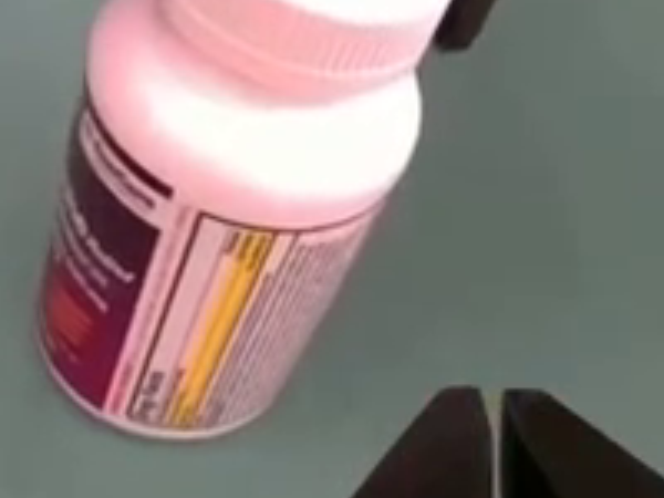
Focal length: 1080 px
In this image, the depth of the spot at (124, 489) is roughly 9.9 in.
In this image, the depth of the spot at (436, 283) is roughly 12.7 in.
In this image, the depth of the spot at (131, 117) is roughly 7.5 in.
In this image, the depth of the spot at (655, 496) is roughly 3.1 in.
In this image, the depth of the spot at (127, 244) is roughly 8.2 in.
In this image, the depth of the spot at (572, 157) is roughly 15.0 in.
